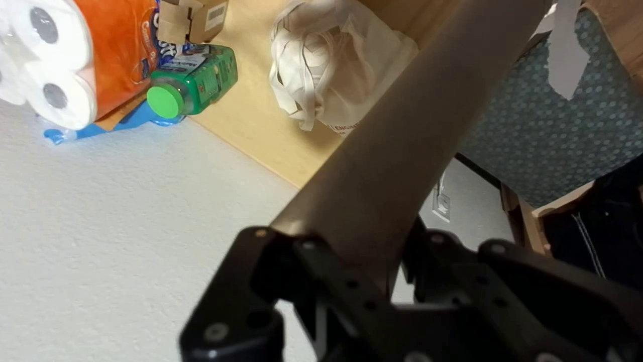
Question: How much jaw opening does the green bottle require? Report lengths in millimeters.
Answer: 111 mm

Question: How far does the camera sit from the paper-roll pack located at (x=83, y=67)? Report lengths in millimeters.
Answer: 497 mm

